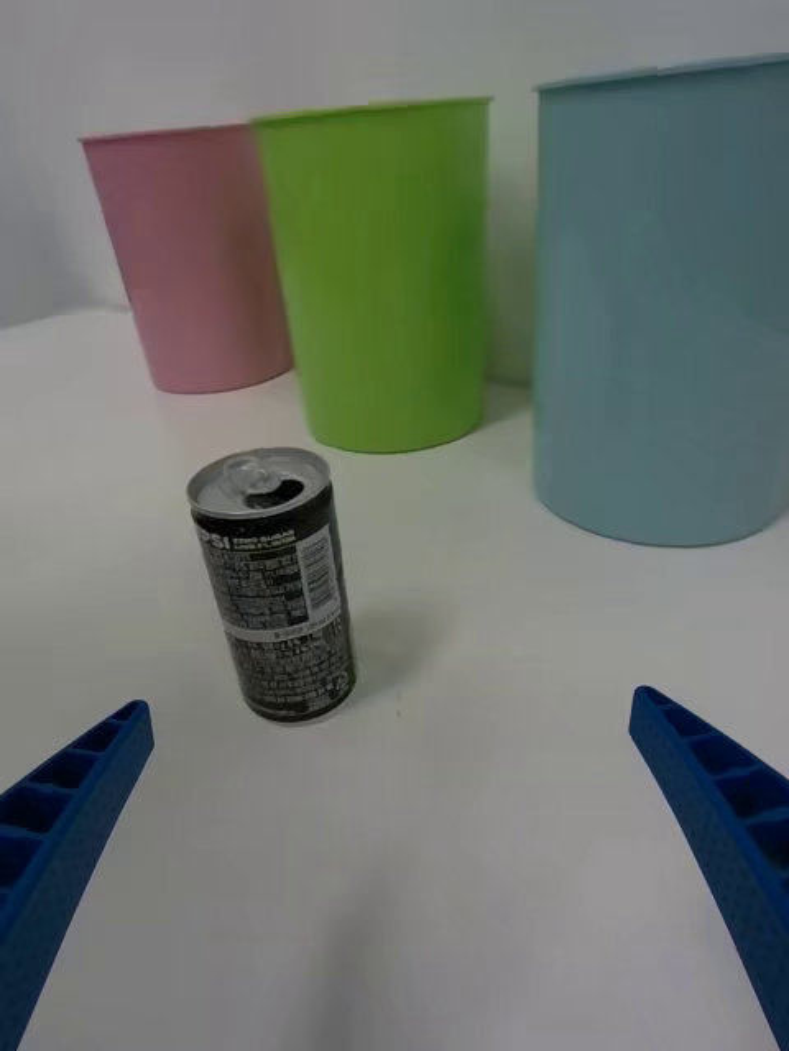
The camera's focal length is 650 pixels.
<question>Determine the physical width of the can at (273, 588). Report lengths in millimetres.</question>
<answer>48 millimetres</answer>
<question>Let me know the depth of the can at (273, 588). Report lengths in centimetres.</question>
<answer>23.1 centimetres</answer>
